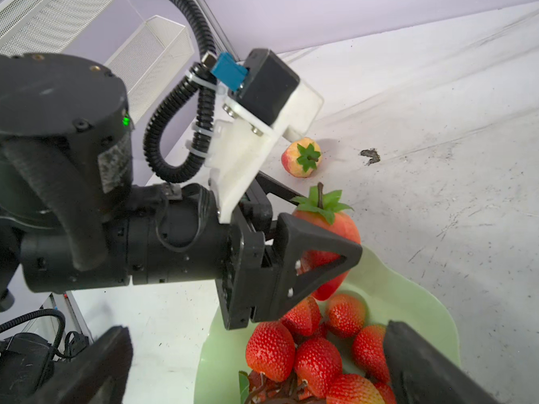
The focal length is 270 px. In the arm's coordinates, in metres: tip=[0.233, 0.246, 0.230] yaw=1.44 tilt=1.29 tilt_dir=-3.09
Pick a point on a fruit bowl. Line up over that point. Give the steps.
Fruit bowl: at (397, 299)
Where the gripper would land: (365, 396)
Gap right in the picture ~ 0.037 m
Gap up in the picture ~ 0.059 m
Picture right, in the arm's axes = (cos(yaw), sin(yaw)) = (cos(1.44), sin(1.44)) = (0.130, 0.991)
Picture up, in the arm's axes = (-sin(yaw), cos(yaw)) = (-0.991, 0.130)
Move = gap right * picture right + gap up * picture up = 0.037 * (0.130, 0.991) + 0.059 * (-0.991, 0.130) = (-0.054, 0.044) m
Goal = tip + move = (0.233, 0.246) + (-0.054, 0.044) = (0.179, 0.290) m
Distance to move = sqrt((-0.054)**2 + 0.044**2) = 0.070 m
Lined up before moving (within 0.02 m)? 0.070 >= 0.02, so no
